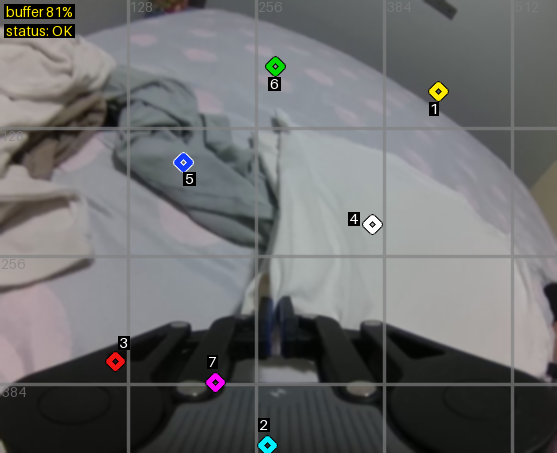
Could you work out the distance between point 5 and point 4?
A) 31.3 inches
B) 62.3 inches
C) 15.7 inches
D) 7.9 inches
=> D
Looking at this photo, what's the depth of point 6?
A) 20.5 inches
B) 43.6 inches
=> A
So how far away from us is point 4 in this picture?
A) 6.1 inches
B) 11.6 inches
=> B
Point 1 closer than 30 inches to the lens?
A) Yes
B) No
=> B
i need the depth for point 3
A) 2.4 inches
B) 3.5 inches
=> A
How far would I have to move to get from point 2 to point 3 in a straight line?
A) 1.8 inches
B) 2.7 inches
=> A
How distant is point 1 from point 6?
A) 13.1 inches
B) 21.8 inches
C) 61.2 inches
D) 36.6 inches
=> C
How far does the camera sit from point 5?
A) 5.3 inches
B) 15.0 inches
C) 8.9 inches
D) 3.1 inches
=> C
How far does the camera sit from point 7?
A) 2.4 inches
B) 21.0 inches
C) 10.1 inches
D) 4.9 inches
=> A
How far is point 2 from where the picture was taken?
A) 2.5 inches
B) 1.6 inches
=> B
